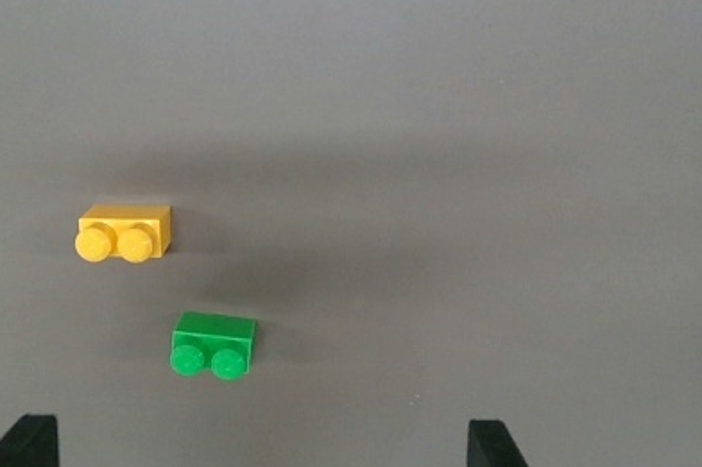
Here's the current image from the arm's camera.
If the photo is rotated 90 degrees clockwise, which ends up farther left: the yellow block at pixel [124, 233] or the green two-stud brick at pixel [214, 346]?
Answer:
the green two-stud brick
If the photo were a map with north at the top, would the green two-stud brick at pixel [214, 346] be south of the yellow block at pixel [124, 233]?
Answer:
yes
